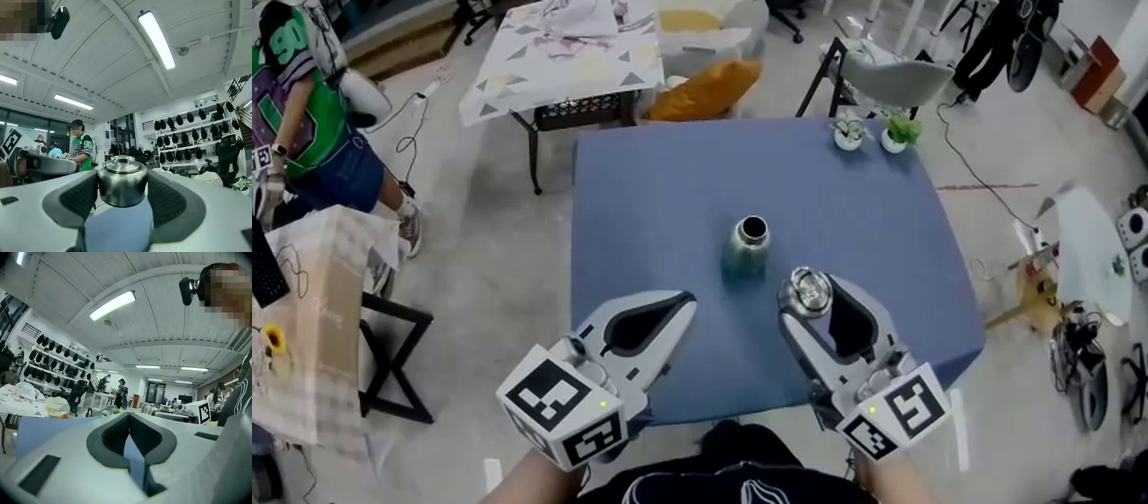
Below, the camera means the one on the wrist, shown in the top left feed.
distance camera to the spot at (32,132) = 9.2ft
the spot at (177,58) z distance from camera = 5.9ft
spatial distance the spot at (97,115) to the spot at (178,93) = 11.5ft
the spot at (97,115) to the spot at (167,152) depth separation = 7.4ft
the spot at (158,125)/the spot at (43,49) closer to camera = the spot at (43,49)
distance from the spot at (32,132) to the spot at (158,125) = 14.3ft
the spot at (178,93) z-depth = 9.5ft
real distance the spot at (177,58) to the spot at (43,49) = 9.1ft
